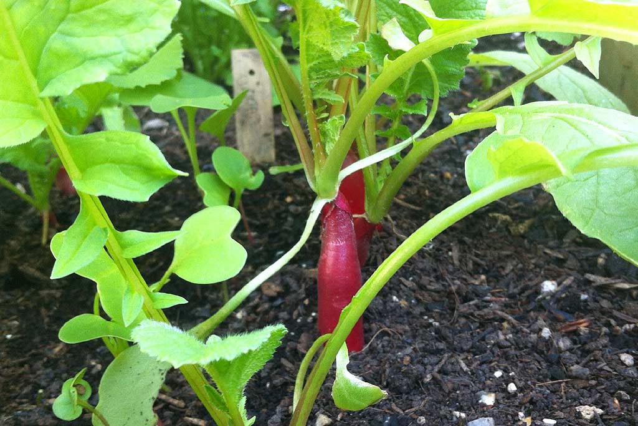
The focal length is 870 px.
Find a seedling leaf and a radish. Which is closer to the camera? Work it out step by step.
Seedling leaf: pixel (119, 164), depth ≈ 29.1 cm
Radish: pixel (338, 269), depth ≈ 35.5 cm
Depths: 29.1 < 35.5
Closer to the camera: seedling leaf
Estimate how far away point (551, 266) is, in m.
0.400
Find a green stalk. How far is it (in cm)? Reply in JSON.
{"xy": [428, 51], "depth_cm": 30.3}
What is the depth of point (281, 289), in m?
0.397
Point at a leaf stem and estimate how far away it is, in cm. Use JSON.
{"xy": [259, 278], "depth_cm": 34.8}
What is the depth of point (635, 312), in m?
0.371
